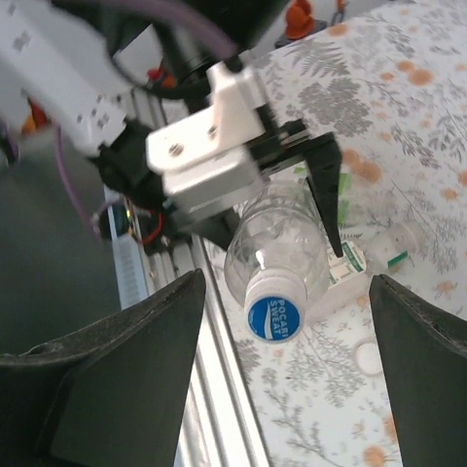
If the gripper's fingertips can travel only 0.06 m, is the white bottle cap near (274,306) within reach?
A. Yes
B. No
A
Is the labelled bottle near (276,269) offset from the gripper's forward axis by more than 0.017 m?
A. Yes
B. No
A
